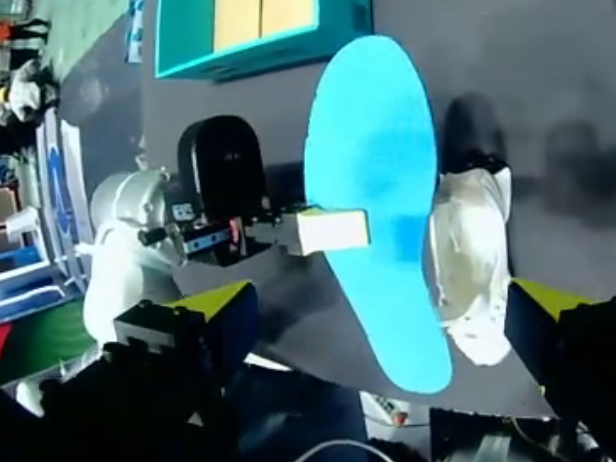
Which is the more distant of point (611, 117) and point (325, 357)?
Point (325, 357).
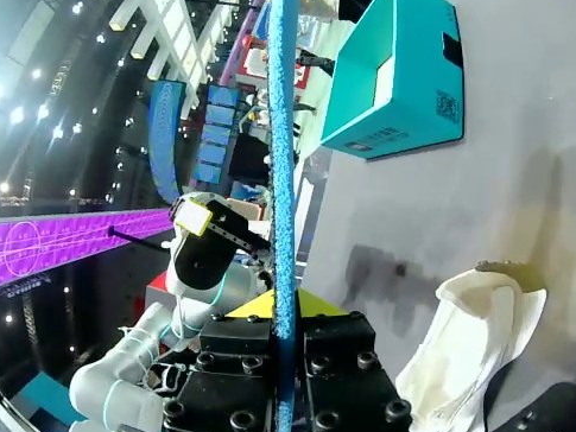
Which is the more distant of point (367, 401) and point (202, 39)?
Point (202, 39).
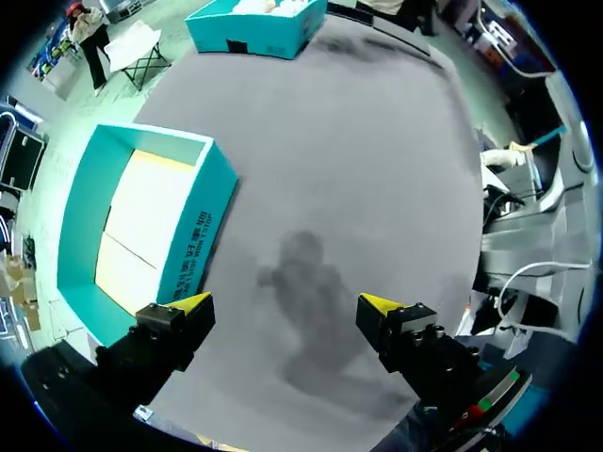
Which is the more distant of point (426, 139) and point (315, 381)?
Point (426, 139).
